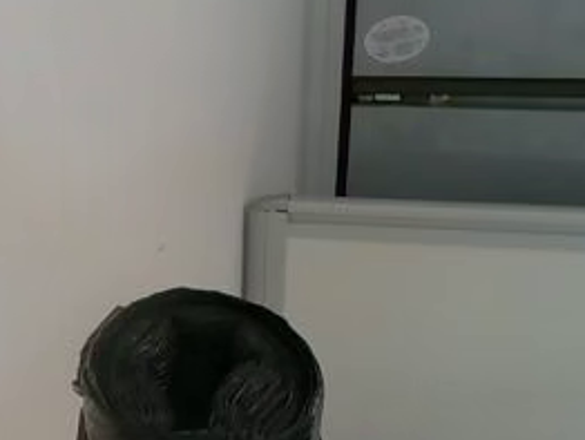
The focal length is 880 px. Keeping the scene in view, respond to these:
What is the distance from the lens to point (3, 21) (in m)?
0.357

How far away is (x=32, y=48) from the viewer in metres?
0.383

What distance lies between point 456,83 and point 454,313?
28.5 cm

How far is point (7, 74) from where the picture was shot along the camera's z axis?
36.4 cm

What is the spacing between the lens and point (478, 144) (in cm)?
99.0

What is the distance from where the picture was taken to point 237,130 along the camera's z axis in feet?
2.532

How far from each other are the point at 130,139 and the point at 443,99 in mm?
546

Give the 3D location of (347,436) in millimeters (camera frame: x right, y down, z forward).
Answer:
(52, 207, 838)

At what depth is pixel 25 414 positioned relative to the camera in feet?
1.310

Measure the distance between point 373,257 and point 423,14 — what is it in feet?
0.988

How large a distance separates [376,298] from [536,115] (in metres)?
0.292

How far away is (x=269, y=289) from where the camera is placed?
83.8 centimetres

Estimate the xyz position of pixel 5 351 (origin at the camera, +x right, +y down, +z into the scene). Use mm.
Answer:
(-128, 58, 376)

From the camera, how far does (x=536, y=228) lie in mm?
784

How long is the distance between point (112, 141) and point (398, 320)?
1.359 feet

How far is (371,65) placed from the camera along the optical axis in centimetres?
99.4

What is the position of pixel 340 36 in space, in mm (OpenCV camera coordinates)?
(48, -193, 993)

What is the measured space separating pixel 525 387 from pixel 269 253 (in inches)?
10.27
